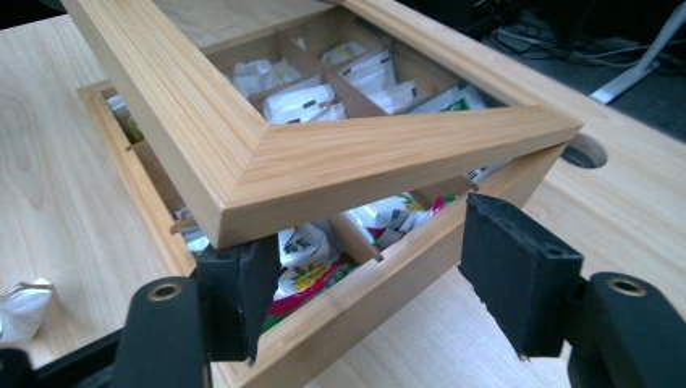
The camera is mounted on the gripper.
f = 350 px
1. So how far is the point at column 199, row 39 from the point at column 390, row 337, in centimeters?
around 39.9cm
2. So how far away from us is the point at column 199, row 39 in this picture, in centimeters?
around 42.2cm
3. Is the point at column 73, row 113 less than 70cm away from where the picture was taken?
yes
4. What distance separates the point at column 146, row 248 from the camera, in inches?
around 9.6in
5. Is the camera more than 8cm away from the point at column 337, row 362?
yes
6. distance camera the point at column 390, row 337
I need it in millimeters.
around 212mm
